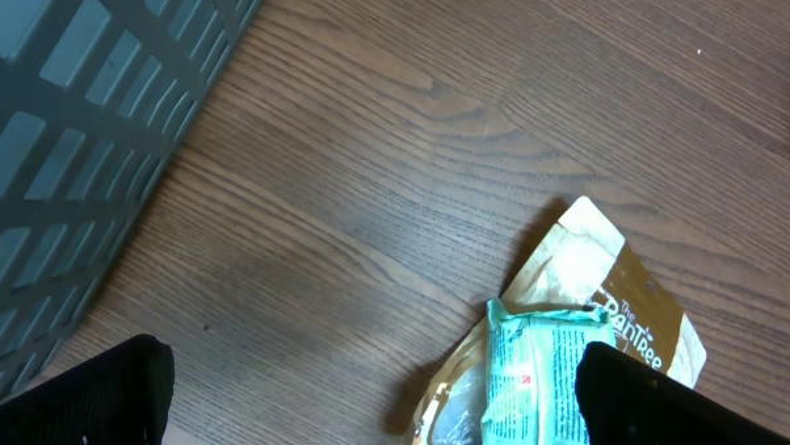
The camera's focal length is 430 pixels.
Q: Operator question: is the teal packet on the right of the gripper? Return JSON.
A: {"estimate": true}
Q: How far is the teal packet beyond where the jaws currently end, along the gripper axis? Answer in millimetres. Return JSON.
A: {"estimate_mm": 120}
